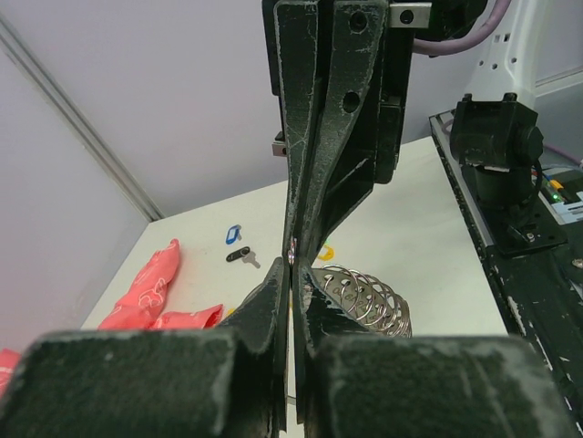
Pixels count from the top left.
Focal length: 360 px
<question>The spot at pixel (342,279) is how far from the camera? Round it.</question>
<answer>I'd say 0.16 m.</answer>
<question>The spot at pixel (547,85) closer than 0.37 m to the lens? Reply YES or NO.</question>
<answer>NO</answer>
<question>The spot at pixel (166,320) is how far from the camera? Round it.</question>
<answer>0.53 m.</answer>
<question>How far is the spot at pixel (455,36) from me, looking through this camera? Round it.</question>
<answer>Maybe 0.18 m.</answer>
